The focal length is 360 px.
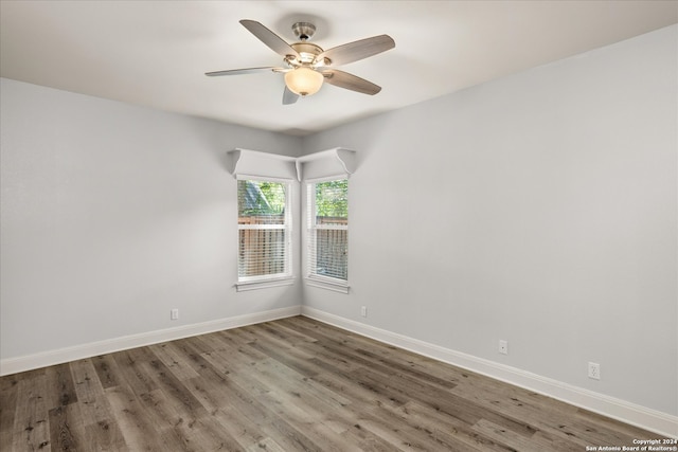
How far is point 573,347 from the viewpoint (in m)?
2.67

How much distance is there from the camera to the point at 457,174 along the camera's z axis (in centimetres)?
342

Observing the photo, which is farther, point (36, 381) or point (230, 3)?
point (36, 381)

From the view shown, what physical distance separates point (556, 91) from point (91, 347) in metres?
4.81

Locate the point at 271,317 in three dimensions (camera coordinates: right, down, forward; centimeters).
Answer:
(-93, 126, 495)

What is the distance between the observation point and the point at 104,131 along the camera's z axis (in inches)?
145

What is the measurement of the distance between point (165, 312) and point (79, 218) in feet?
4.35

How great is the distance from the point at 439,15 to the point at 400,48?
444mm

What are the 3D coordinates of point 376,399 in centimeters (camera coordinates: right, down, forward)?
(29, 132, 271)

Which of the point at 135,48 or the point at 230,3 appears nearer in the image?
the point at 230,3

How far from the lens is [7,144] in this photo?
320 centimetres

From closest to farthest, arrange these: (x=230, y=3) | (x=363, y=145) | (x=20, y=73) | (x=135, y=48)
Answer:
(x=230, y=3), (x=135, y=48), (x=20, y=73), (x=363, y=145)

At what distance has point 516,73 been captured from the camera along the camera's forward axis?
2.99 m

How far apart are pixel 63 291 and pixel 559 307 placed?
4412 millimetres

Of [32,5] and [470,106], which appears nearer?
[32,5]

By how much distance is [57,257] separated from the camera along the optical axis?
11.2 feet

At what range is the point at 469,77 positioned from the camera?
3.11m

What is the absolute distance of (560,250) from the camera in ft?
9.00

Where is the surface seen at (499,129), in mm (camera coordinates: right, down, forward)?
(1405, -844, 3119)

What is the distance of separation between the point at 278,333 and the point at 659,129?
3.97 meters

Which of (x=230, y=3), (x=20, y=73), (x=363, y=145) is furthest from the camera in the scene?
(x=363, y=145)

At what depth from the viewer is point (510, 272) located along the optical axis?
9.93ft

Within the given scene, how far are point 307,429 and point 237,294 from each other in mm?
2605
